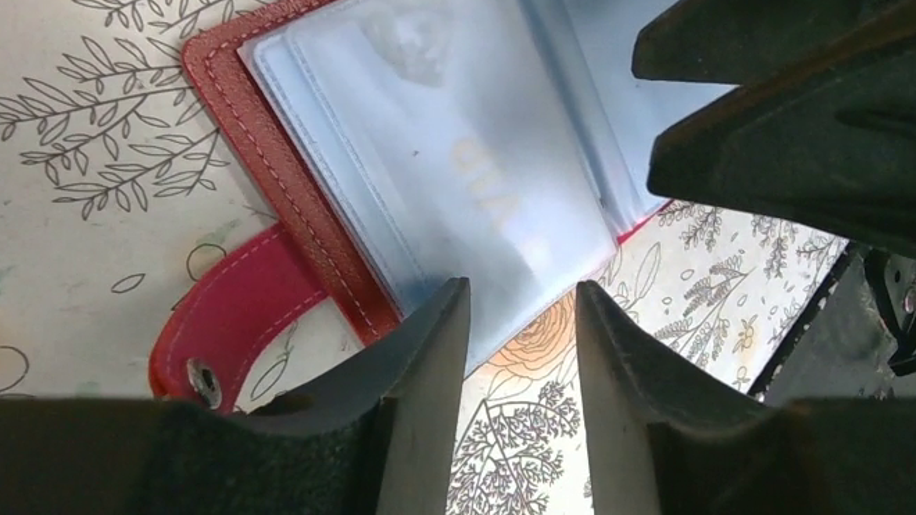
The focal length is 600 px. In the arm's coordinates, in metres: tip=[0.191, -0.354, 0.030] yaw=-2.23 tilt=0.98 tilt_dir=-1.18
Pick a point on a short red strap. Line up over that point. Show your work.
Short red strap: at (261, 286)
Spot straight below the gripper: (498, 281)
Error right in the picture ≈ -0.059 m
Error up in the picture ≈ 0.004 m
Picture right, in the arm's axes = (cos(yaw), sin(yaw)) = (cos(-2.23), sin(-2.23)) = (-0.612, -0.790)
Picture up, in the arm's axes = (-sin(yaw), cos(yaw)) = (0.790, -0.612)
Move = error right · picture right + error up · picture up = -0.059 · (-0.612, -0.790) + 0.004 · (0.790, -0.612) = (0.039, 0.044) m
New position = tip + move = (0.191, -0.354) + (0.039, 0.044) = (0.230, -0.310) m
Length of the move = √(0.039² + 0.044²) = 0.059 m
Lined up before moving (within 0.02 m)? 0.059 ≥ 0.02, so no
